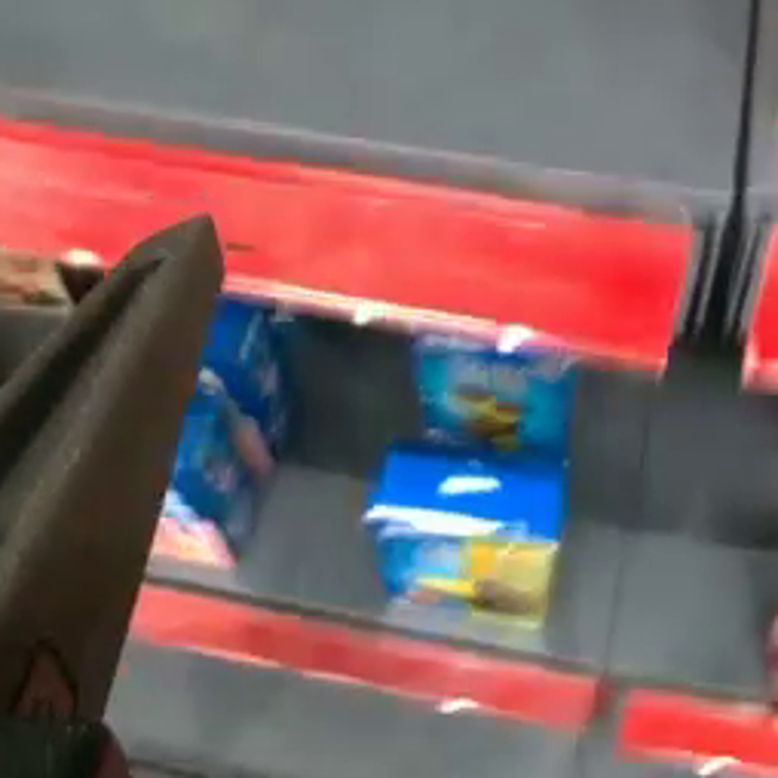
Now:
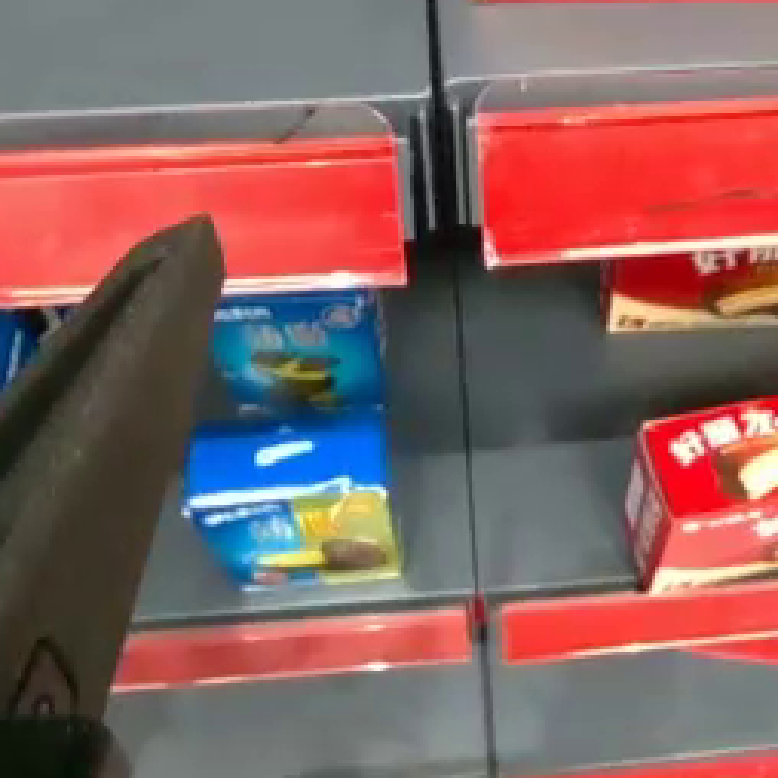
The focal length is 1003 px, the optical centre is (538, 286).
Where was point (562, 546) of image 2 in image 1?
[702, 645]
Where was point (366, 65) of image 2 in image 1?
[675, 159]
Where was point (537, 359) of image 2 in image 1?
[717, 455]
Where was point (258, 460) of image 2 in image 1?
[443, 487]
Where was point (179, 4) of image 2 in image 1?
[520, 69]
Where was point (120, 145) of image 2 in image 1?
[447, 183]
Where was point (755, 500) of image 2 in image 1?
out of view
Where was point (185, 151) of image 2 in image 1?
[502, 201]
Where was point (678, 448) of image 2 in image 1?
out of view
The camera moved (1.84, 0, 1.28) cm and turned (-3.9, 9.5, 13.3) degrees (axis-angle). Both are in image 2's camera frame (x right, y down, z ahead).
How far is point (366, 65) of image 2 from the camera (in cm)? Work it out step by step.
In image 1: (675, 159)
Lens distortion: small
With the camera's turn undone = (675, 159) rotated by (3.9, -9.5, -13.3) degrees = (469, 81)
Shift in x = 469 - 366 = 103 px
Pixels from centre = 469 - 538 = -69 px
Depth = (focal length × move right - pixels from centre × move ahead) / shift = (1003 × 1.84 - (-69) × 1.28) / 103 = (1845.52 - (-88.32)) / 103 = 1933.84 / 103 = 18.8 cm
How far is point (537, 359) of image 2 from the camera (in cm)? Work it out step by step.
In image 1: (717, 455)
Lens distortion: small
With the camera's turn undone = (717, 455) rotated by (3.9, -9.5, -13.3) degrees = (575, 358)
Shift in x = 575 - 537 = 38 px
Pixels from centre = 575 - 538 = 37 px
Depth = (focal length × move right - pixels from centre × move ahead) / shift = (1003 × 1.84 - 37 × 1.28) / 38 = (1845.52 - 47.36) / 38 = 1798.16 / 38 = 47.3 cm
